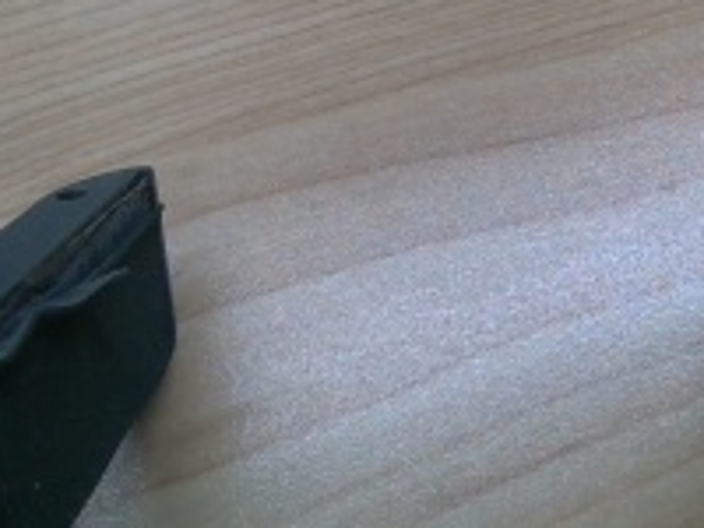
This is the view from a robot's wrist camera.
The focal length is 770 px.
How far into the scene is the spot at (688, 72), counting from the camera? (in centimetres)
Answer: 11.2
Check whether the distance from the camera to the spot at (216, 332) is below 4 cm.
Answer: No
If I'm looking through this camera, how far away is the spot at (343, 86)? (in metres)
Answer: 0.117
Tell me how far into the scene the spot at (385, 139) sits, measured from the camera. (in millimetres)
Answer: 113
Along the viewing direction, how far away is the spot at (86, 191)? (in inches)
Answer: 3.4
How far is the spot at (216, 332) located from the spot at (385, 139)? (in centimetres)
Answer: 3.7
